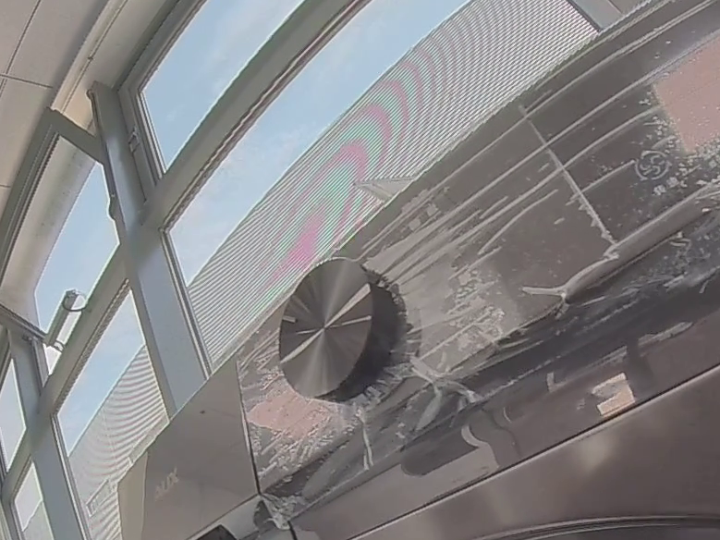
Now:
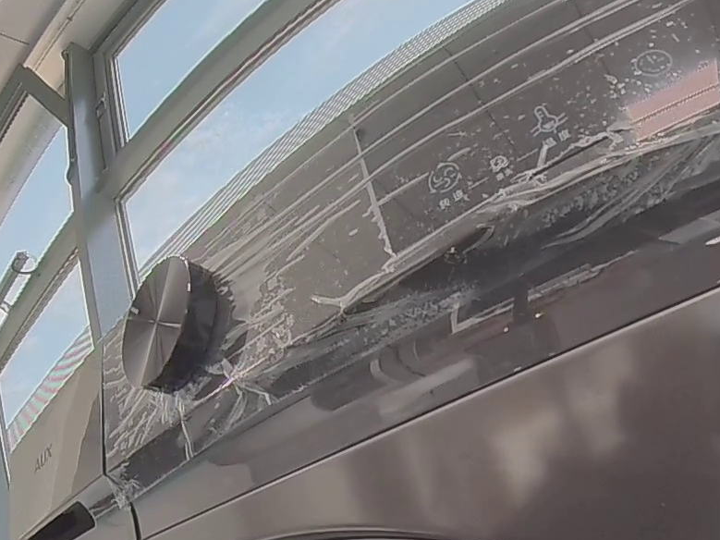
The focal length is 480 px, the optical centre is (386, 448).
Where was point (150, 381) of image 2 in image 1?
[326, 389]
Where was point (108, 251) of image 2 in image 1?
[158, 281]
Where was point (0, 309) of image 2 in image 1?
[53, 348]
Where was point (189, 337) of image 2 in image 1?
[372, 340]
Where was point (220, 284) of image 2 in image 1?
[389, 286]
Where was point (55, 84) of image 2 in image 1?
[85, 123]
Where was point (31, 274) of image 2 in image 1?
[82, 311]
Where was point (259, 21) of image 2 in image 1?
[282, 39]
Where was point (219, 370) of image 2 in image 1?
[409, 371]
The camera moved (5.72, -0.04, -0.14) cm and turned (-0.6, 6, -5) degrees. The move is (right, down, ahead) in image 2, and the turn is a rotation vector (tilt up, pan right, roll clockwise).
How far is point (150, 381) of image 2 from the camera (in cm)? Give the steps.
Match in image 1: (326, 389)
Lens distortion: too large to triangulate
Depth ≈ 18.5 cm
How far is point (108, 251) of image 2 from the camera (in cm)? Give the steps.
Match in image 1: (158, 281)
Lens distortion: too large to triangulate
Depth ≈ 140.4 cm
